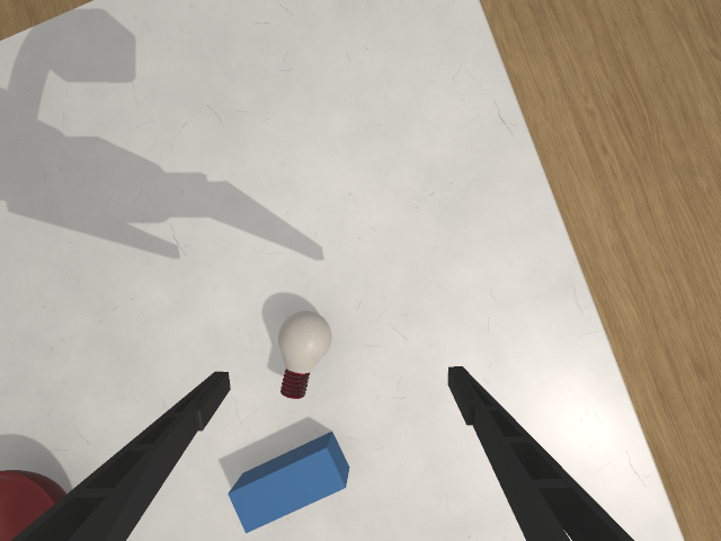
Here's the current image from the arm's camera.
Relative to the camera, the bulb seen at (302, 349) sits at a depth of 19 cm.
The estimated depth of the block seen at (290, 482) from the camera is 21 cm.
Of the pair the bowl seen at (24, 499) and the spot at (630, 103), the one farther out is the spot at (630, 103).
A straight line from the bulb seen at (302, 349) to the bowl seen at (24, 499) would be 25 cm long.
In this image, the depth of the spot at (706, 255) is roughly 102 cm.
